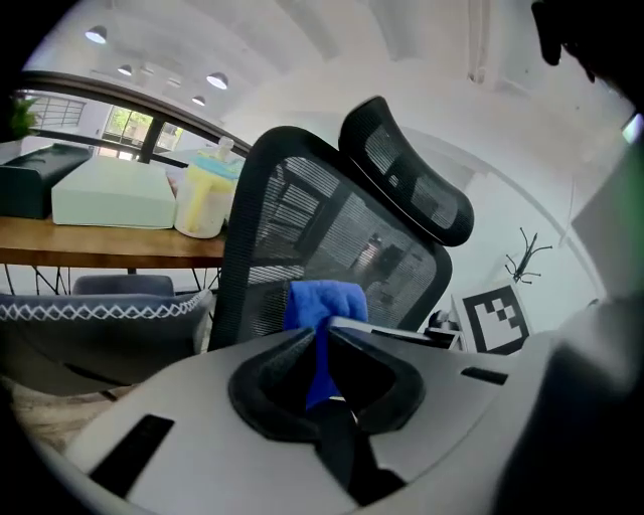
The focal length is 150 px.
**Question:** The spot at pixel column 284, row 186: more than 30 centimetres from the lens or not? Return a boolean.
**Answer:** false

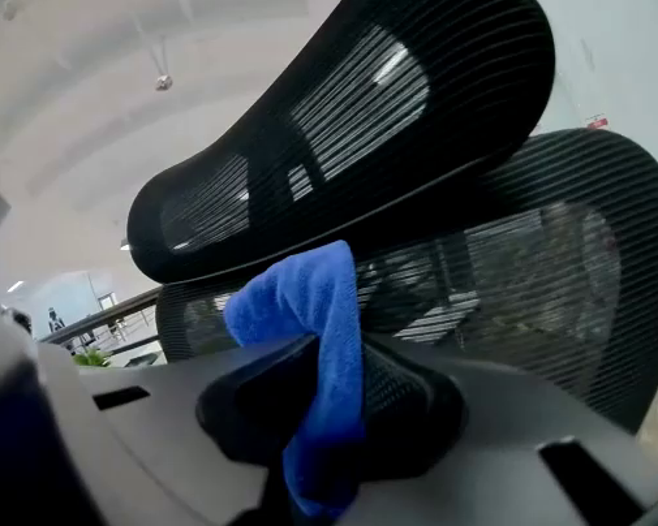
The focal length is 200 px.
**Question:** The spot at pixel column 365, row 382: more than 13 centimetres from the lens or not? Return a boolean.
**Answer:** false

